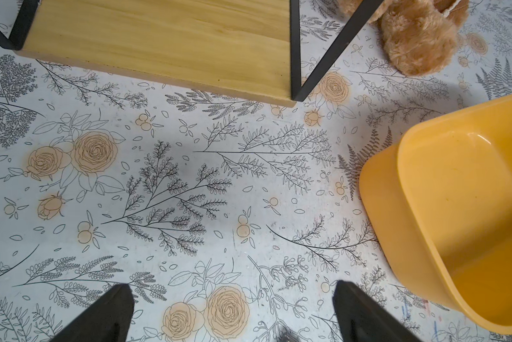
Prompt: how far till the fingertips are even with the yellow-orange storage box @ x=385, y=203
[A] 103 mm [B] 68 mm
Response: A

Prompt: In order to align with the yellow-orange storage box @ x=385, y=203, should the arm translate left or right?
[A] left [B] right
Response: B

